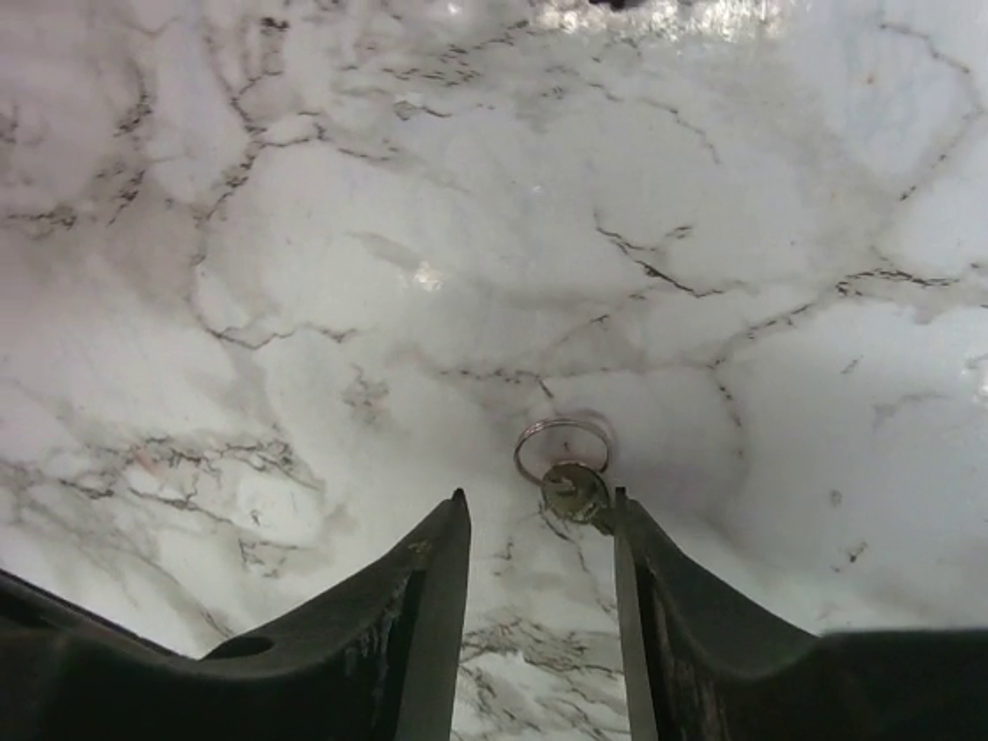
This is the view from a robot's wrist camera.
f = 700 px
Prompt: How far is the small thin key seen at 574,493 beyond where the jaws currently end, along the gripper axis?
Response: 1.6 centimeters

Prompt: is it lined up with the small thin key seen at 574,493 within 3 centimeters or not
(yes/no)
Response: Yes

